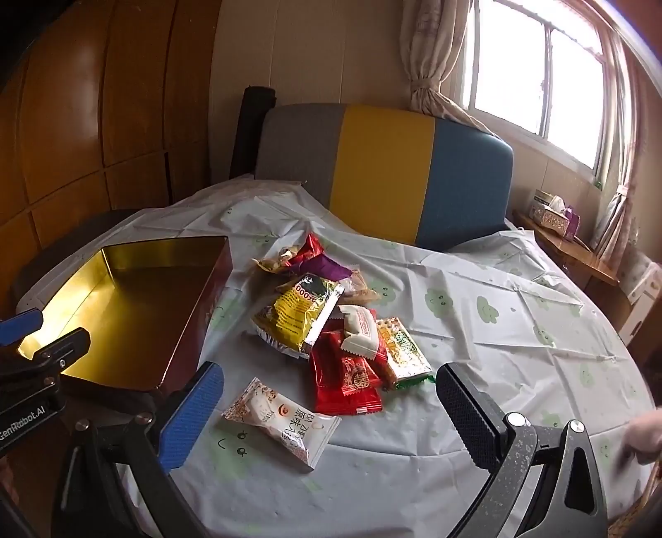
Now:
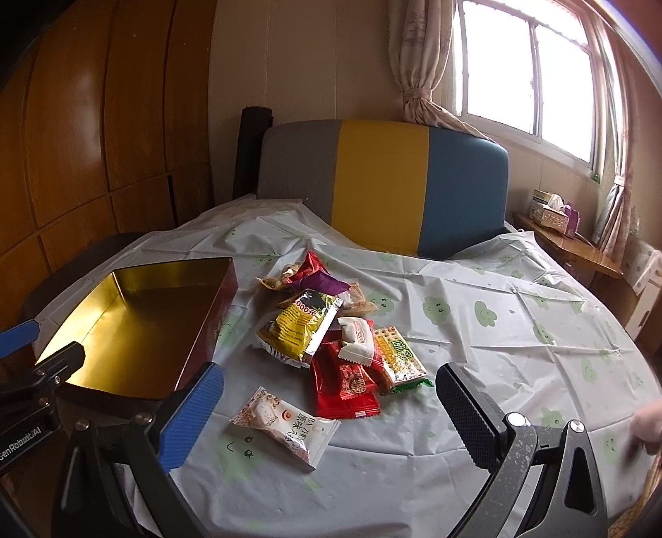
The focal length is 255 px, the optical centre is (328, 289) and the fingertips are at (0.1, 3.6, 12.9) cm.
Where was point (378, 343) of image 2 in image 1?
[381, 334]
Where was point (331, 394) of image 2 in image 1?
[332, 388]
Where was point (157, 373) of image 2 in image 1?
[145, 360]
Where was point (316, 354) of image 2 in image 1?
[316, 344]
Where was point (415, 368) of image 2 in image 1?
[419, 362]
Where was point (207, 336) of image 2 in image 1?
[198, 320]
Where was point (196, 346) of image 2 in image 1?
[187, 330]
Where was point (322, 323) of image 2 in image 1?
[323, 310]
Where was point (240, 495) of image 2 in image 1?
[233, 496]
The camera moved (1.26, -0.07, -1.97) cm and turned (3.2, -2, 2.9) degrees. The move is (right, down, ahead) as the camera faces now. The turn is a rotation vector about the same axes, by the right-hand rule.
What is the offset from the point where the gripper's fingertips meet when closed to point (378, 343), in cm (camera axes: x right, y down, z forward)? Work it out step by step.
Same point in image 1: (381, 334)
Lens distortion: small
Without the rotation = (381, 334) rotated by (-3.2, 2, -2.9) degrees = (394, 346)
Parallax in x = 394 - 378 = 16 px
Pixels from centre = 394 - 328 = 66 px
Depth = (focal length * move right - pixels from centre * move ahead) / parallax = (255 * 1.26 - 66 * (-1.97)) / 16 = (321.3 - (-130.02)) / 16 = 451.32 / 16 = 28.2 cm
Right of the camera: about 5.6 cm
Down from the camera: about 6.2 cm
From the fingertips = (right, down, depth) - fingertips = (5.6, 6.2, 28.2) - (0.1, 3.6, 12.9) = (5.5, 2.6, 15.3) cm
Between the fingers? no
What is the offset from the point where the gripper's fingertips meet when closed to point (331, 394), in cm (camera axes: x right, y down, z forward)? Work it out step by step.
Same point in image 1: (332, 388)
Lens distortion: small
Without the rotation = (332, 388) rotated by (-3.2, 2, -2.9) degrees = (347, 404)
Parallax in x = 347 - 331 = 16 px
Pixels from centre = 347 - 328 = 19 px
Depth = (focal length * move right - pixels from centre * move ahead) / parallax = (255 * 1.26 - 19 * (-1.97)) / 16 = (321.3 - (-37.43)) / 16 = 358.73 / 16 = 22.4 cm
Right of the camera: about 0.3 cm
Down from the camera: about 9.9 cm
From the fingertips = (right, down, depth) - fingertips = (0.3, 9.9, 22.4) - (0.1, 3.6, 12.9) = (0.2, 6.3, 9.5) cm
Between the fingers? no
